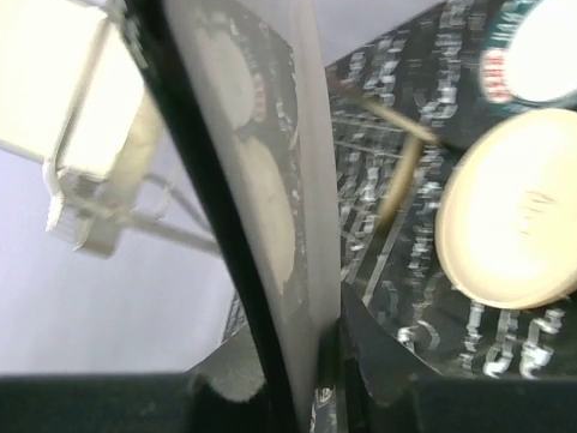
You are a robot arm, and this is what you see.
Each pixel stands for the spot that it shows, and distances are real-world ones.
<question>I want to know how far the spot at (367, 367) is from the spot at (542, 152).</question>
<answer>approx. 45.6 centimeters</answer>
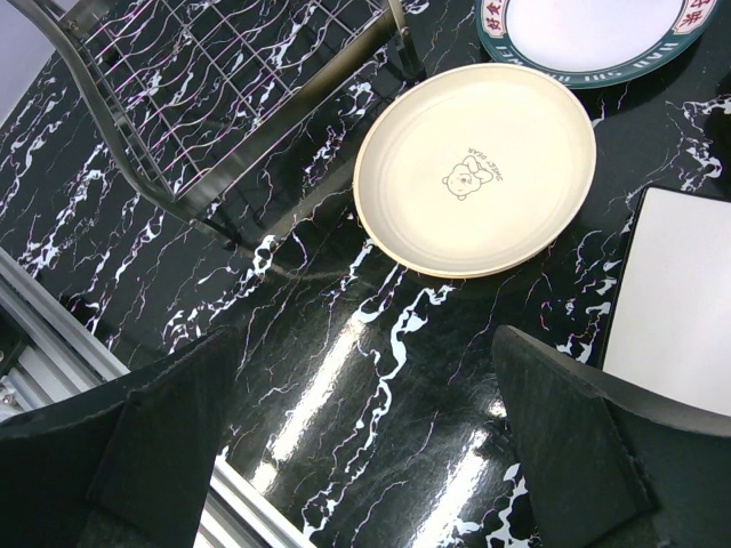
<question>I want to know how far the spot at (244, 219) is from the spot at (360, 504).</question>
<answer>approx. 30.0 centimeters</answer>
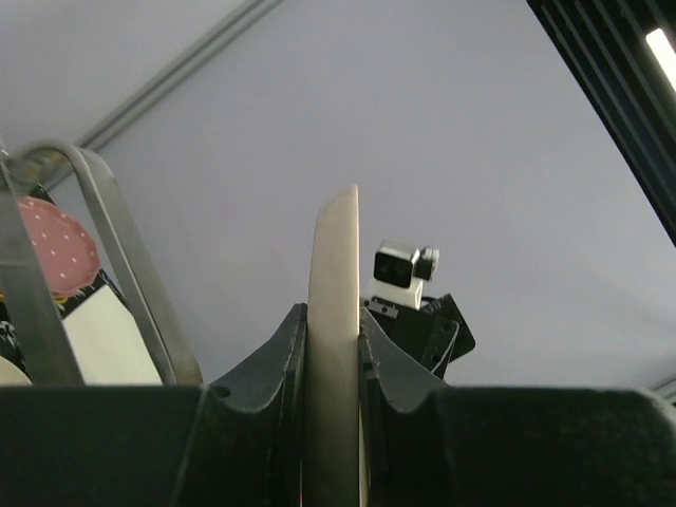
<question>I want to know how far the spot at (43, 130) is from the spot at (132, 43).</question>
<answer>approx. 23.1 centimeters</answer>
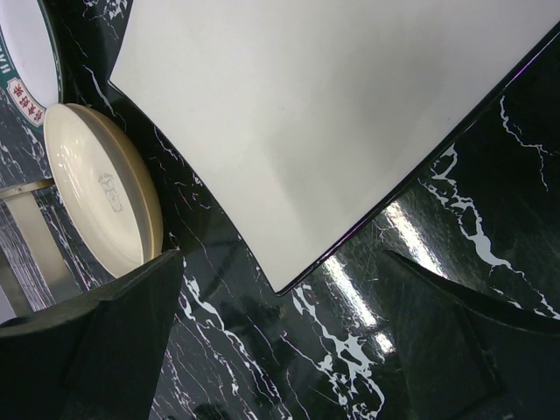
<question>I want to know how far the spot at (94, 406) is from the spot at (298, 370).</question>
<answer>approx. 24.9 centimeters</answer>
